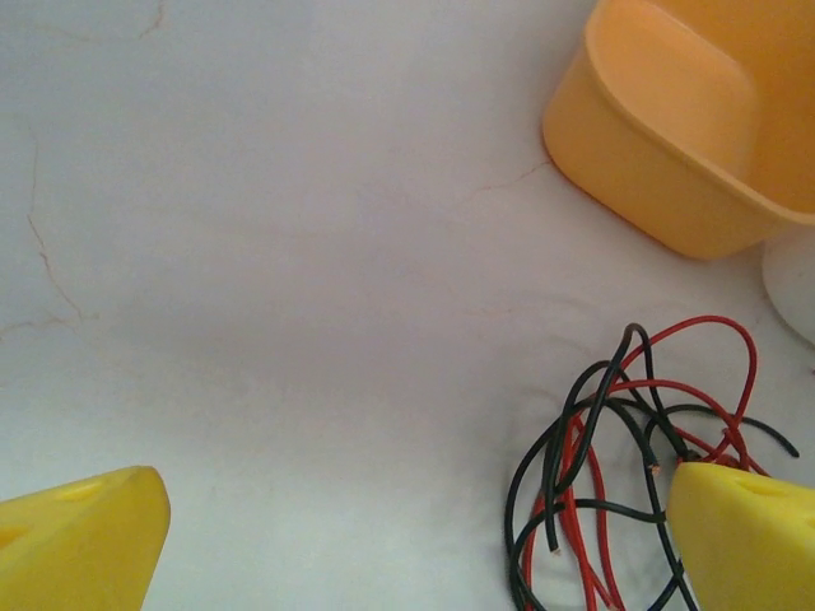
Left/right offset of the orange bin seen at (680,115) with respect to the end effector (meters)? Probably 0.188 m to the right.
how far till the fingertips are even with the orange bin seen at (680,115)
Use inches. Around 12.0 in to go.
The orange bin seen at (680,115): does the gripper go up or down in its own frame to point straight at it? The gripper should go up.
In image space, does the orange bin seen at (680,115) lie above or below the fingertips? In the image, the orange bin seen at (680,115) is above the fingertips.
